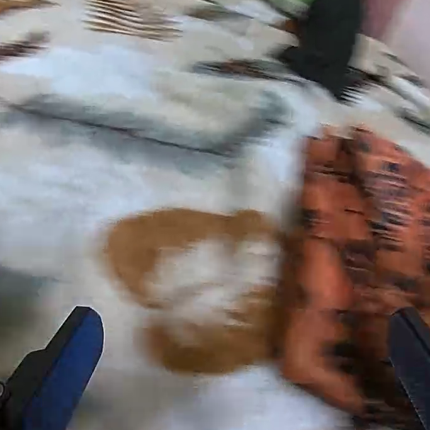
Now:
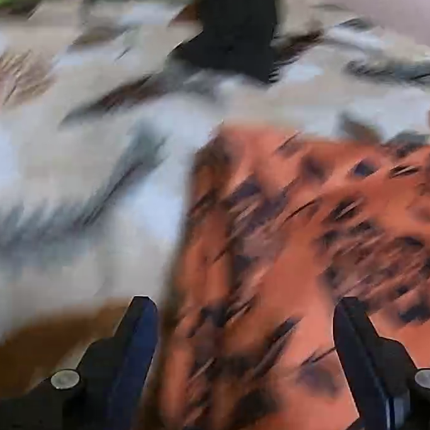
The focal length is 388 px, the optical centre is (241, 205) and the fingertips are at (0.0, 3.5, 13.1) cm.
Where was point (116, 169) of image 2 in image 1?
[252, 119]
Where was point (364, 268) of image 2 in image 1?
out of view
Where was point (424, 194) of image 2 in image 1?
out of view
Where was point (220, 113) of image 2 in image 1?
[320, 110]
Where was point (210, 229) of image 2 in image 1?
[340, 188]
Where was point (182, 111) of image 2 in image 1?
[300, 97]
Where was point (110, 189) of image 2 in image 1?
[246, 132]
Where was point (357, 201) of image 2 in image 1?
out of view
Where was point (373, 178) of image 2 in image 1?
out of view
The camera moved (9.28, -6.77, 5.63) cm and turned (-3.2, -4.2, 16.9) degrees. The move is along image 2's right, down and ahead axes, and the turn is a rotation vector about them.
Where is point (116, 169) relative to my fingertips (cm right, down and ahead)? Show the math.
In image 1: (252, 119)
Lens distortion: small
Corrected for the turn = (252, 119) rotated by (3.2, 4.2, -16.9) degrees = (251, 92)
Parallax in x = 251 - 116 = 135 px
Pixels from centre = 251 - 241 = 10 px
Depth = (focal length × move right - pixels from centre × move ahead) / parallax = (388 × 9.28 - 10 × 5.63) / 135 = (3600.64 - 56.3) / 135 = 3544.34 / 135 = 26.3 cm
Right of the camera ≈ -8.8 cm
Down from the camera ≈ -2.6 cm
From the fingertips = (right, down, depth) - fingertips = (-8.8, -2.6, 26.3) - (0.0, 3.5, 13.1) = (-8.8, -6.1, 13.2) cm
Between the fingers? no
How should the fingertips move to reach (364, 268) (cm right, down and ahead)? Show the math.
In image 1: out of view, so can't triangulate
Depth ≈ 19.9 cm
Right of the camera ≈ 6.6 cm
Down from the camera ≈ 3.4 cm
From the fingertips = (right, down, depth) - fingertips = (6.6, 3.4, 19.9) - (0.0, 3.5, 13.1) = (6.6, -0.1, 6.8) cm
Between the fingers? no
